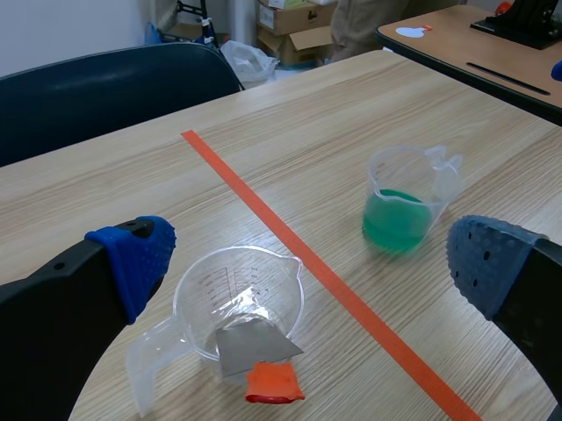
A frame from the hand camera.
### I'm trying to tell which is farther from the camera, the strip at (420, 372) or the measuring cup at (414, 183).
measuring cup

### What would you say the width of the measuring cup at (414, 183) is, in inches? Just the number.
3.3

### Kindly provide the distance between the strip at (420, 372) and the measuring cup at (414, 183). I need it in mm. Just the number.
207

